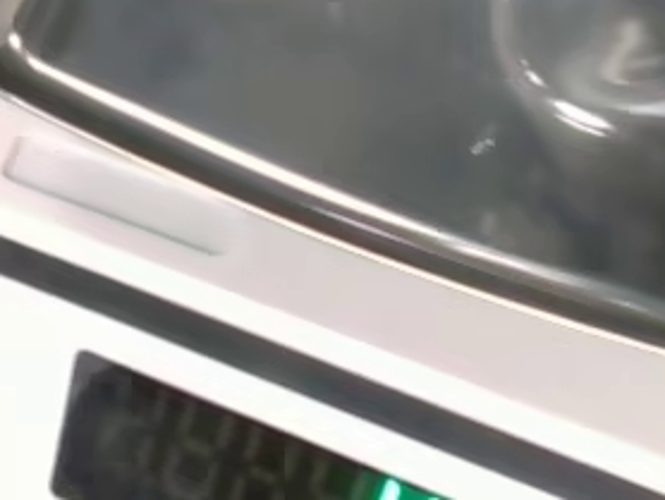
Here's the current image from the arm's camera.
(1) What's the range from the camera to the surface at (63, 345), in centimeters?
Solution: 24.2
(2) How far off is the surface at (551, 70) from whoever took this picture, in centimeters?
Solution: 20.3
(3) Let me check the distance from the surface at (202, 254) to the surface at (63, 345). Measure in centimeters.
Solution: 3.1
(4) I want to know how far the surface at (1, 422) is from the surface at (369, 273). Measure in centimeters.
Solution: 7.4
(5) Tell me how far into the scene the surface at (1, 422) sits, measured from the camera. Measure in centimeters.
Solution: 25.2
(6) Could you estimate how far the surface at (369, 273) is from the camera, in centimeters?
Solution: 21.8
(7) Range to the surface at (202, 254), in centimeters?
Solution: 22.9
